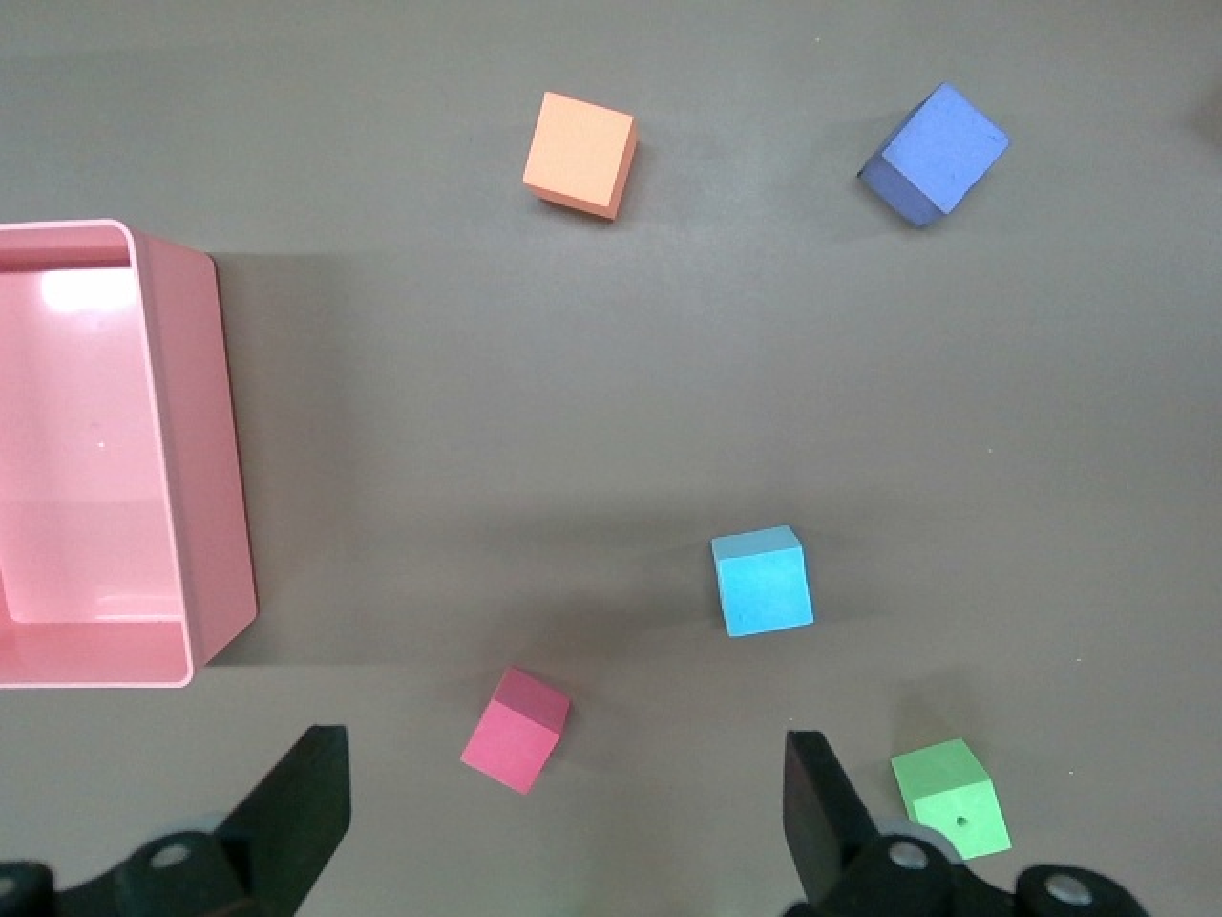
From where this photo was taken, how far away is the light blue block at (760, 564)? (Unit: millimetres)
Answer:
~527 mm
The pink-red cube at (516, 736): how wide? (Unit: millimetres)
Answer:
~58 mm
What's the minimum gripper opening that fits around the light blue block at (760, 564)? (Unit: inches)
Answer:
~2.4 in
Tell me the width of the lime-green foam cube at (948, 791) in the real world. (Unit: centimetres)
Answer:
~6.5 cm
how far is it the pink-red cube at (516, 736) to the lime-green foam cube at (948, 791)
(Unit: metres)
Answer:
~0.328 m
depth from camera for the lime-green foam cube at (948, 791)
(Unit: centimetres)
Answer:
~55.3 cm
